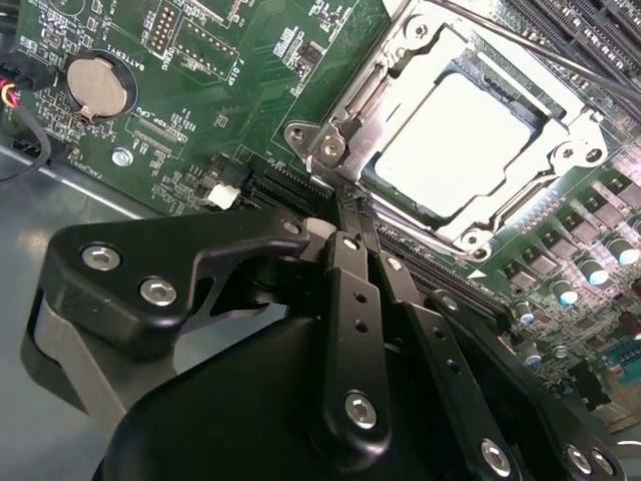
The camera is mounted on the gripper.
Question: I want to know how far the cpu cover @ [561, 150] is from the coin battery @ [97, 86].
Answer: Around 16.2 centimeters, point to point.

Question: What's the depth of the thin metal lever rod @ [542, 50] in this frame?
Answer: The thin metal lever rod @ [542, 50] sits about 12.5 centimeters away.

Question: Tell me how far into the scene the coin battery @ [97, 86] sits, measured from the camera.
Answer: The depth is 13.4 centimeters.

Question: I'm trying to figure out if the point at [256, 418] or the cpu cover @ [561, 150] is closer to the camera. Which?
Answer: It's the point at [256, 418].

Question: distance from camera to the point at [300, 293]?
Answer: Looks like 11.4 centimeters.

